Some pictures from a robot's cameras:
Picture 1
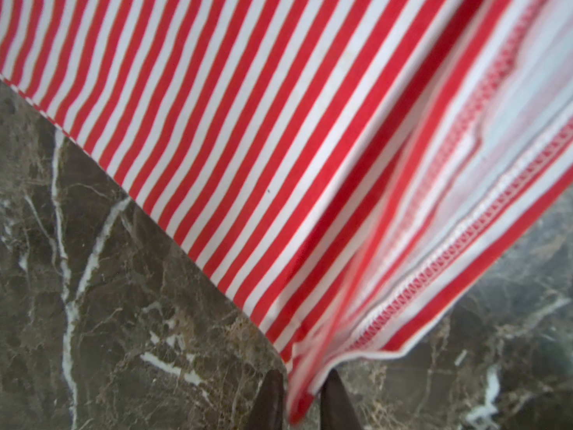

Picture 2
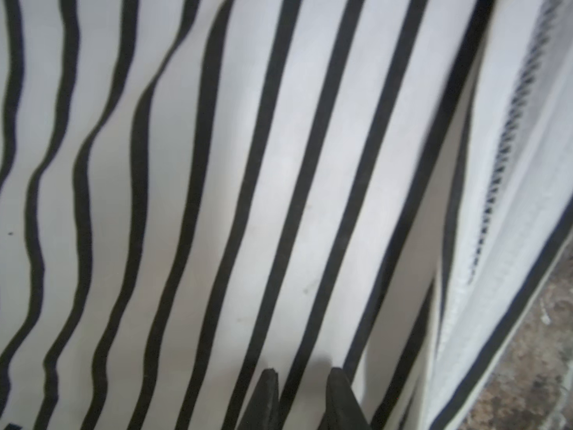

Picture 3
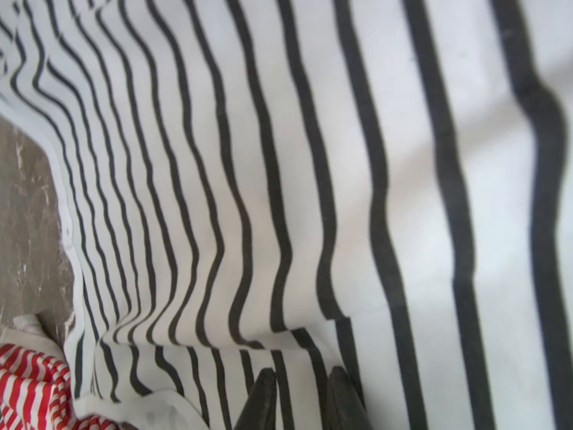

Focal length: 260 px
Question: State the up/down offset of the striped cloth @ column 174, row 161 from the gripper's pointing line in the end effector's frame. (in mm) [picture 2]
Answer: Up by 67 mm

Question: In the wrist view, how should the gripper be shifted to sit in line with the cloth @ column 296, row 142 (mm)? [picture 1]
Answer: Left by 1 mm, up by 72 mm

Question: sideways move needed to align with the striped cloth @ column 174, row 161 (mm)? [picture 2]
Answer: Left by 44 mm

